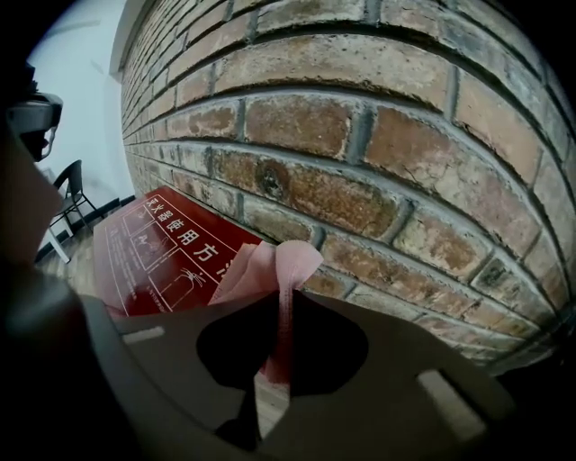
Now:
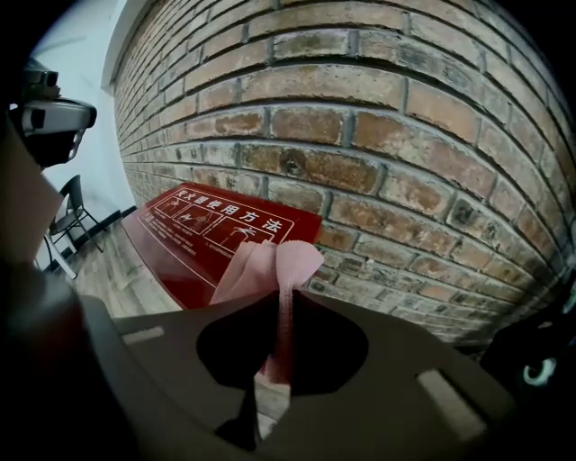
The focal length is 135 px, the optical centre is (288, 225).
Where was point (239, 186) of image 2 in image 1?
[214, 200]
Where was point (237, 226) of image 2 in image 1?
[186, 267]
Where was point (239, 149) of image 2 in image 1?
[211, 155]
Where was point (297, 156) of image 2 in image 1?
[278, 171]
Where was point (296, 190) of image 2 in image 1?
[276, 217]
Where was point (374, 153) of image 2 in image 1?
[398, 180]
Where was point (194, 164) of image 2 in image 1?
[173, 166]
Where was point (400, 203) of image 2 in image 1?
[421, 257]
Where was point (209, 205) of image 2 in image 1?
[169, 226]
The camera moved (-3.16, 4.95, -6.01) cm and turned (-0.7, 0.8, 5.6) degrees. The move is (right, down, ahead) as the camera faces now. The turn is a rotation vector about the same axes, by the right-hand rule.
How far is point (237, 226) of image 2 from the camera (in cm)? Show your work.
Match in image 1: (186, 267)
Lens distortion: too large to triangulate
Estimated depth ≈ 17.4 cm
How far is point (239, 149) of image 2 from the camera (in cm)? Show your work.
Match in image 1: (211, 155)
Lens distortion: too large to triangulate
Estimated depth ≈ 22.4 cm
